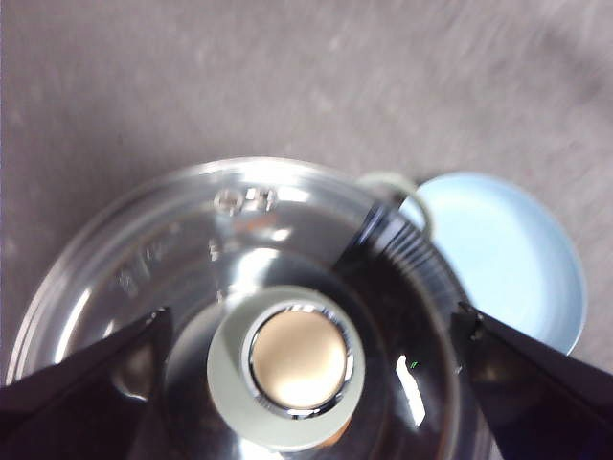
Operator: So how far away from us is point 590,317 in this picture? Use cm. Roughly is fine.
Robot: Approx. 44 centimeters.
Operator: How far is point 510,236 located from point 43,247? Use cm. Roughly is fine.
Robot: Approx. 43 centimeters.
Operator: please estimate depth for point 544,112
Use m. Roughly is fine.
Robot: Approx. 0.53 meters.
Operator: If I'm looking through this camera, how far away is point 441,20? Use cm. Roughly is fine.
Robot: Approx. 56 centimeters.
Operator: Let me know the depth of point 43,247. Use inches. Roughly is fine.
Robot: Approx. 14 inches.
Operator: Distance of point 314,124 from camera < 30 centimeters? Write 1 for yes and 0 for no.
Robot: 0
